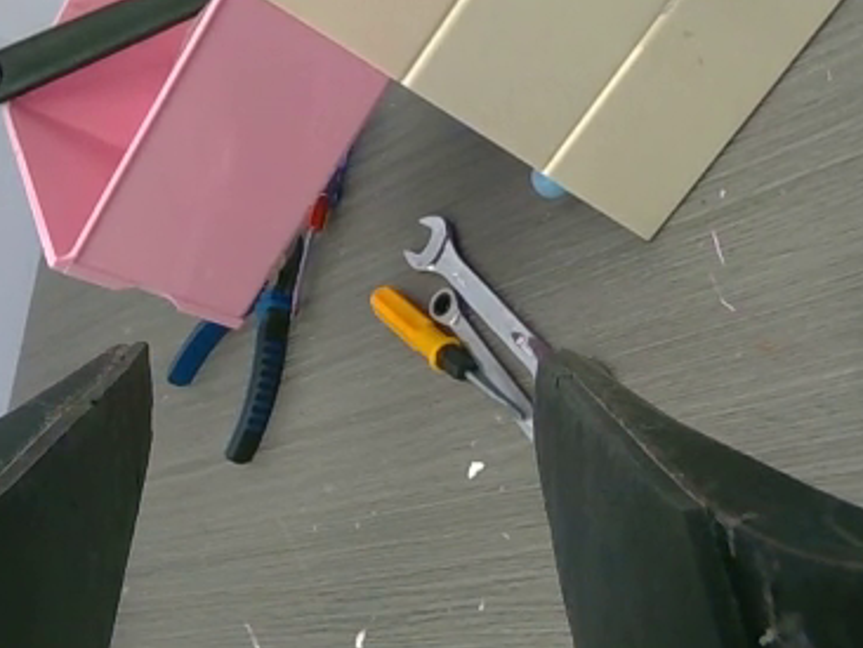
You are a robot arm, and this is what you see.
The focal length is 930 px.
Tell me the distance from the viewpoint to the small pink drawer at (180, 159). Roughly 11.8 in from the viewpoint.
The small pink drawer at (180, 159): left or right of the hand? left
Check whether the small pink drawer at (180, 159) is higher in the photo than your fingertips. Yes.
